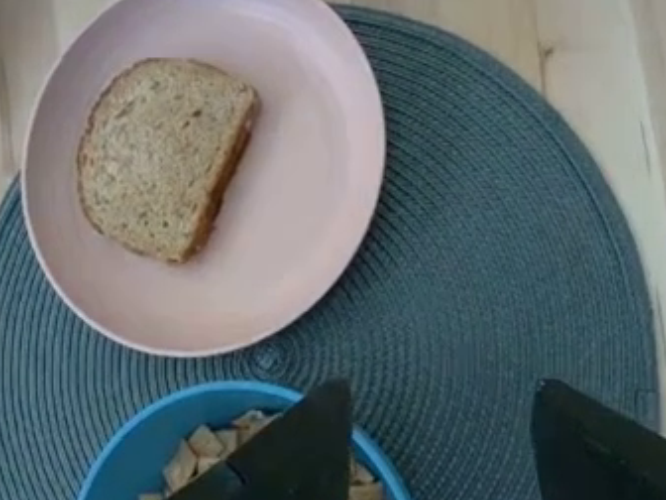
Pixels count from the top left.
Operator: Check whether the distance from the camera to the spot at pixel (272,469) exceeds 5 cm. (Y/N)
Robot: Y
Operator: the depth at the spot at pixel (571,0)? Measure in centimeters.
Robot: about 31.0 cm
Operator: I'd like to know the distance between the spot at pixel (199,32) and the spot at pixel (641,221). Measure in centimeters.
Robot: about 24.2 cm
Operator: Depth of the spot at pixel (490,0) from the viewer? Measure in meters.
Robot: about 0.322 m
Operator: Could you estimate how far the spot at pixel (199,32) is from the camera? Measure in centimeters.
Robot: about 35.0 cm
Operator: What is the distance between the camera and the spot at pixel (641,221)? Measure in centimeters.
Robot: about 28.5 cm
